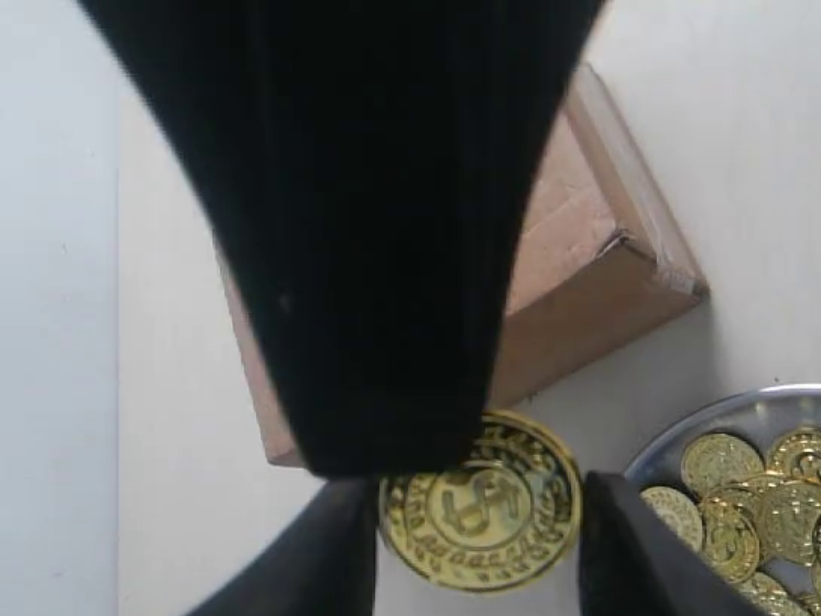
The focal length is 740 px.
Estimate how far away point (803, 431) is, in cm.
30.6
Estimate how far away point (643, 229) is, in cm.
28.2
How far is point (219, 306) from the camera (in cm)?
55.2
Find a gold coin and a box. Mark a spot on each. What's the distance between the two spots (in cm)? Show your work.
Gold coin: pixel (484, 526), depth: about 12.0 cm
Box: pixel (604, 271), depth: about 26.8 cm
Gap across the image: about 6.9 cm
Depth gap = 26.8 - 12.0 = 14.8 cm
Straight-line distance = sqrt(gap across the image^2 + depth gap^2) = sqrt(6.9^2 + 14.8^2) = 16.3 cm
